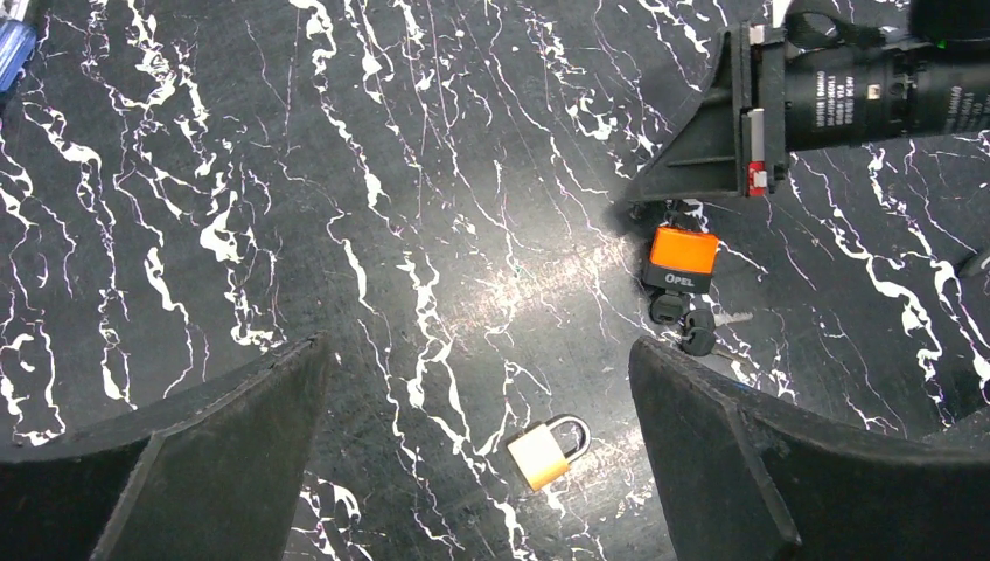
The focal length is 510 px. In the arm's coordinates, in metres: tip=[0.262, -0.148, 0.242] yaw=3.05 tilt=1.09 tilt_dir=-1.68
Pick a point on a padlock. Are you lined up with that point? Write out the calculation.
Padlock: pixel (541, 458)
Spot straight below the gripper: (476, 374)
Error right in the picture ~ 0.045 m
Error up in the picture ~ -0.057 m
Picture right, in the arm's axes = (cos(yaw), sin(yaw)) = (cos(3.05), sin(3.05)) = (-0.996, 0.091)
Picture up, in the arm's axes = (-sin(yaw), cos(yaw)) = (-0.091, -0.996)
Move = error right * picture right + error up * picture up = 0.045 * (-0.996, 0.091) + (-0.057) * (-0.091, -0.996) = (-0.040, 0.061) m
Goal = tip + move = (0.262, -0.148) + (-0.040, 0.061) = (0.222, -0.087) m
Length of the move = sqrt((-0.040)**2 + 0.061**2) = 0.073 m
Lined up (within 0.02 m)? 0.073 >= 0.02, so no
